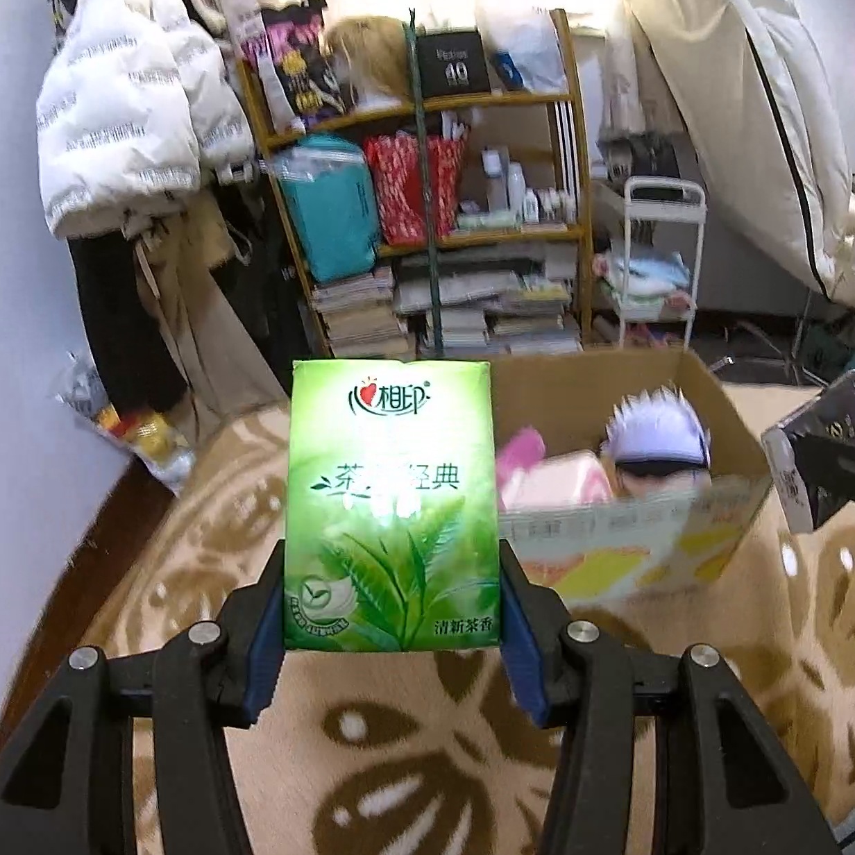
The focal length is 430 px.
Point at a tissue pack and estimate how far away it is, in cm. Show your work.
Pixel: (393, 521)
Opposite edges: (391, 361), (391, 650)
Size in the image = 650 - 361 = 289 px
Physical size: about 7.0 cm
Depth = focal length * physical size / size in the image = 430 * 7.0 / 289 = 10.4 cm
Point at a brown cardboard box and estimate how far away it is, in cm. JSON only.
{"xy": [624, 546], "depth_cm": 20.7}
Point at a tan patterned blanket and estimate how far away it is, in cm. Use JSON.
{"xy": [385, 772], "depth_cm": 20.1}
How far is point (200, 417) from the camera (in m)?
1.030
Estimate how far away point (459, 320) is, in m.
1.033
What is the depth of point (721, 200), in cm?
67.6
